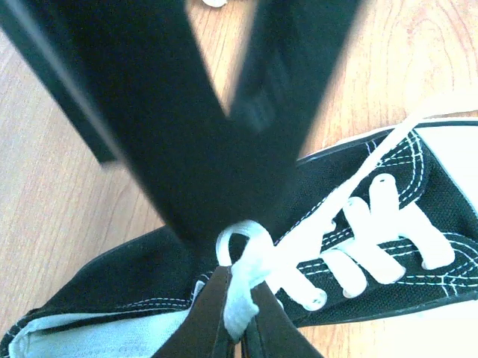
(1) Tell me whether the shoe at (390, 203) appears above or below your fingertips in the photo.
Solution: Above.
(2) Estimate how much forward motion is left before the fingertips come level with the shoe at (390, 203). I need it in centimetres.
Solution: 3.3cm.
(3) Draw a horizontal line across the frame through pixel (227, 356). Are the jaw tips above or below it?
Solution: Above.
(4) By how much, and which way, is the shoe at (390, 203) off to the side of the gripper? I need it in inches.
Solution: Right 2.5in.
